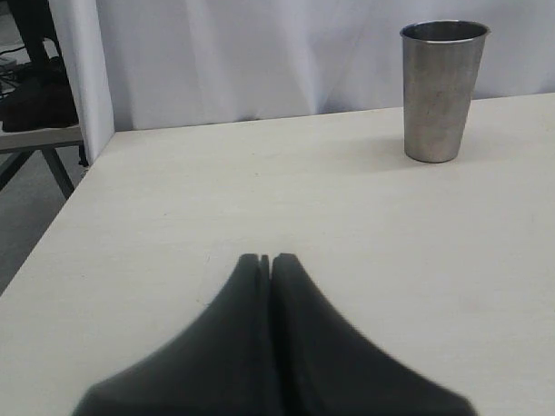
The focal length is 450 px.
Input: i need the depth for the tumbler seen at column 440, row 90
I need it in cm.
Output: 47.3
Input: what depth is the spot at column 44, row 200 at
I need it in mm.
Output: 2161
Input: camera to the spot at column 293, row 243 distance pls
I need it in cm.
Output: 42.8
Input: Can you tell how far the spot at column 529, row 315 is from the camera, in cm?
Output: 33.4
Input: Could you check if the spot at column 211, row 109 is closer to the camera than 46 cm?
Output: No
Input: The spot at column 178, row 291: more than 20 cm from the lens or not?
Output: Yes
